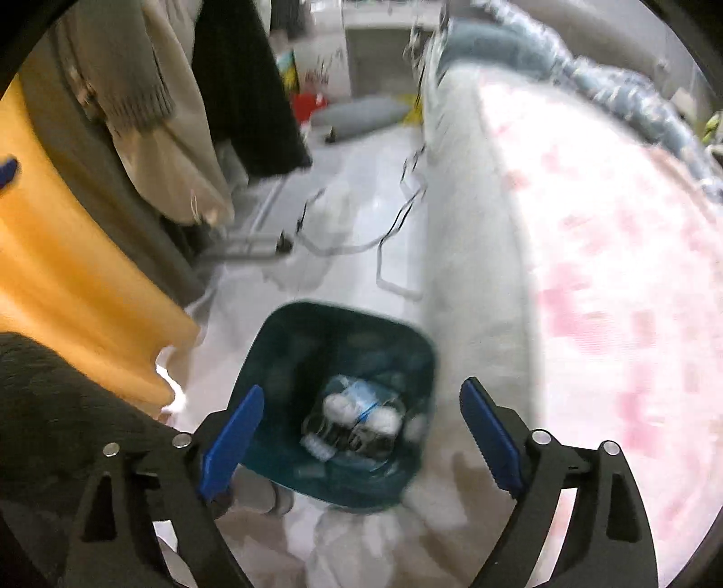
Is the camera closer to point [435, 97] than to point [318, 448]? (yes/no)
No.

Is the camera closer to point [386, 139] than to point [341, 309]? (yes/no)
No.

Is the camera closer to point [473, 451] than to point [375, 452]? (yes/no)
Yes.

